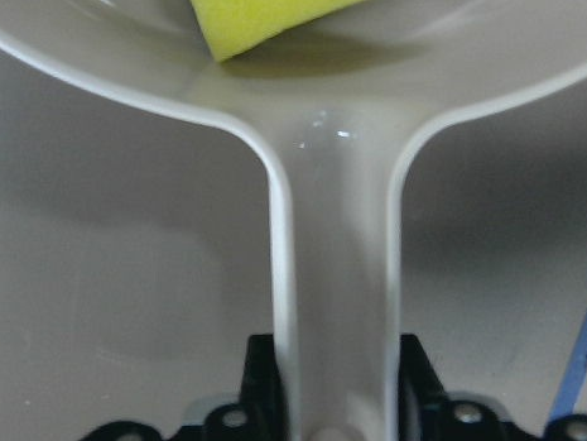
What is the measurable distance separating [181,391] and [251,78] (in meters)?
0.122

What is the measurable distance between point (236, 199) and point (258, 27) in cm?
5.9

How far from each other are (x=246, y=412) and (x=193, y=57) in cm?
11.3

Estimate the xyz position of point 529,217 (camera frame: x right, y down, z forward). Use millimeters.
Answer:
(88, -1, 220)

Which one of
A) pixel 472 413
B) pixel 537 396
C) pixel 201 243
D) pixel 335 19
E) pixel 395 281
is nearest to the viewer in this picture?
pixel 472 413

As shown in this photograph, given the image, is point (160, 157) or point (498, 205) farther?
point (498, 205)

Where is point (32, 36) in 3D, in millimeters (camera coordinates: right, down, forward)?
(-63, -45, 142)

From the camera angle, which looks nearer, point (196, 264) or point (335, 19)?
point (335, 19)

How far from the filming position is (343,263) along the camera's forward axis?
0.148 m

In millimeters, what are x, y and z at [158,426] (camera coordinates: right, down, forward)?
(-52, 80, 230)

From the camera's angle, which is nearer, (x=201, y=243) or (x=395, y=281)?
(x=395, y=281)

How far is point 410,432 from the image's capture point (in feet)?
0.409

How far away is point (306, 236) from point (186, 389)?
10.9cm

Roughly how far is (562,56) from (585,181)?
8.3 centimetres

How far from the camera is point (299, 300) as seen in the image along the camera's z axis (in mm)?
147

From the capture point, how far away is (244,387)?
0.126m

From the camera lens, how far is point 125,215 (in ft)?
0.662

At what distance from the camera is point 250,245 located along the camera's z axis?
0.210 m

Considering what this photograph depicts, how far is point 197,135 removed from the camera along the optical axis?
0.196 meters

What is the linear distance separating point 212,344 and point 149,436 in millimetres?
116

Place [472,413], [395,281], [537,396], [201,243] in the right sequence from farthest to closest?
1. [537,396]
2. [201,243]
3. [395,281]
4. [472,413]

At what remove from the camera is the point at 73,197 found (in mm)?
198

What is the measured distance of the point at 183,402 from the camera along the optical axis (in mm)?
228
